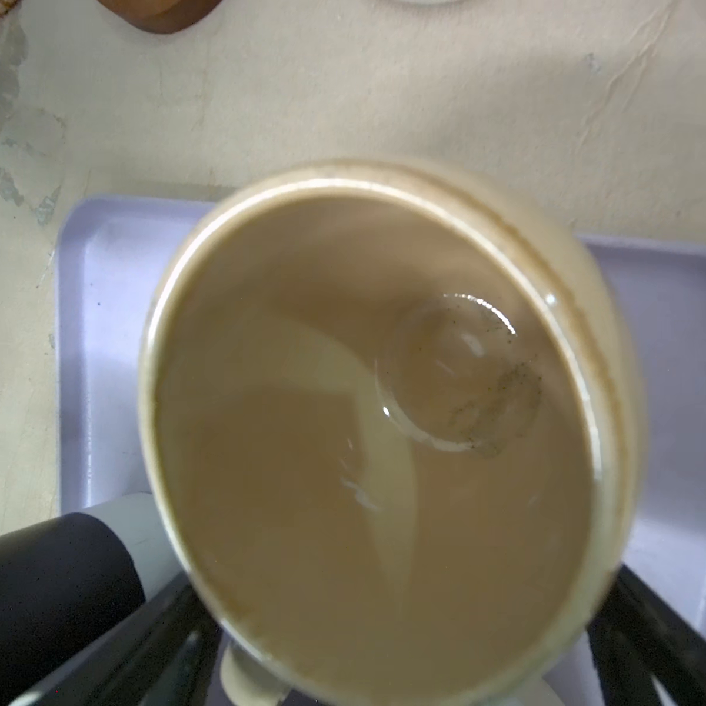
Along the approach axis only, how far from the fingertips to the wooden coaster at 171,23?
6.1 in
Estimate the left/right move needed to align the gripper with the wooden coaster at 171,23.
Left 4.2 in
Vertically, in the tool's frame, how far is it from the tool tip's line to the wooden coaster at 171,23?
Up 5.1 in
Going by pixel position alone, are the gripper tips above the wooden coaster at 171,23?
No
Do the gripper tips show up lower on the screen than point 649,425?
Yes
